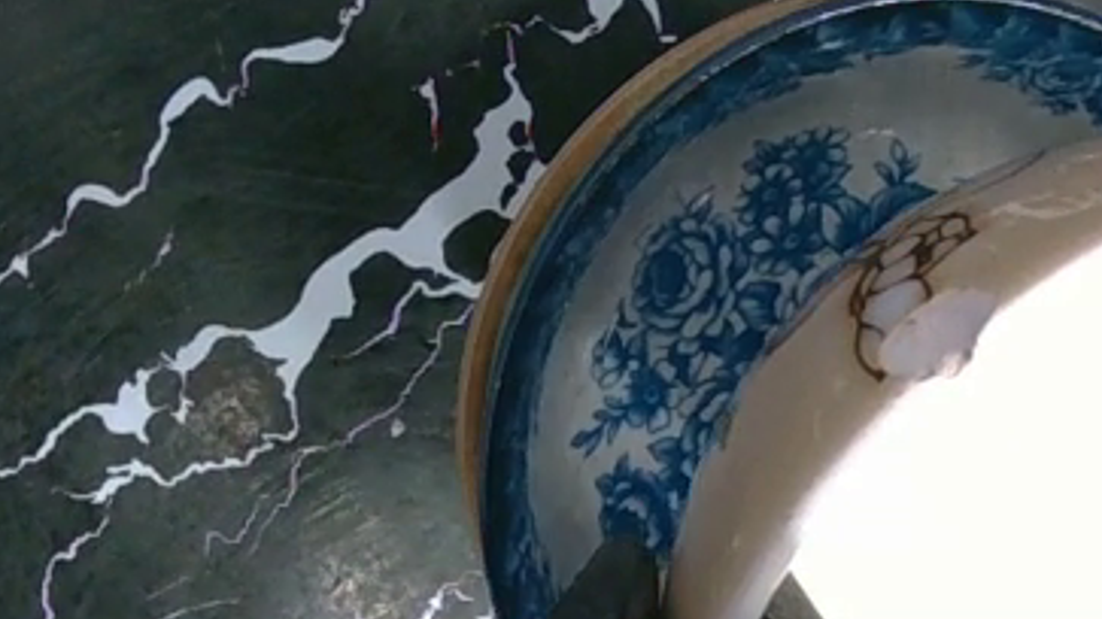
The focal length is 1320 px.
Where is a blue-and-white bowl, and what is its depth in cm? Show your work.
Pixel: (897, 86)
Opposite edges: (470, 466), (1047, 1)
Span in the image = √((1047 − 470)² + (466 − 1)²) = 741 px
Actual span ≈ 9.4 cm
Depth = focal length × actual span ÷ span in the image = 1320 × 9.4 ÷ 741 = 16.7 cm
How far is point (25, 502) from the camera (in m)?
0.223
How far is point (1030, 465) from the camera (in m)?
0.161
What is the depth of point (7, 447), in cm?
21.9
